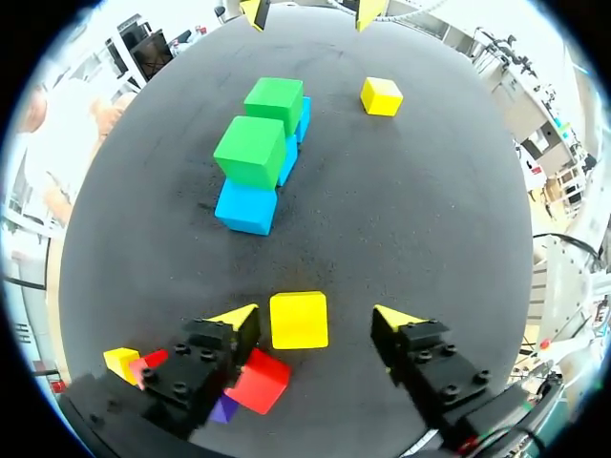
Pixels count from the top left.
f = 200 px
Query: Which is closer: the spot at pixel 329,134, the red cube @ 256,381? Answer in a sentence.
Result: Of the spot at pixel 329,134 and the red cube @ 256,381, nearest the camera position is the red cube @ 256,381.
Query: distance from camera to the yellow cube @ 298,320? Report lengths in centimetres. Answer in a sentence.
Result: The yellow cube @ 298,320 appears at a camera distance of 9.8 cm.
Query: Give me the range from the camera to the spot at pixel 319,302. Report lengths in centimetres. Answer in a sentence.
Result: The spot at pixel 319,302 sits 10.1 cm from the camera.
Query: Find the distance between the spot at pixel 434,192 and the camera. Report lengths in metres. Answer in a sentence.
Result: The camera sees the spot at pixel 434,192 at a depth of 0.155 m.
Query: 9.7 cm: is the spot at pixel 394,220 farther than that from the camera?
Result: yep
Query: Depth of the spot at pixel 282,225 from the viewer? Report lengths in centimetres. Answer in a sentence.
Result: In this image, the depth of the spot at pixel 282,225 is roughly 14.1 cm.
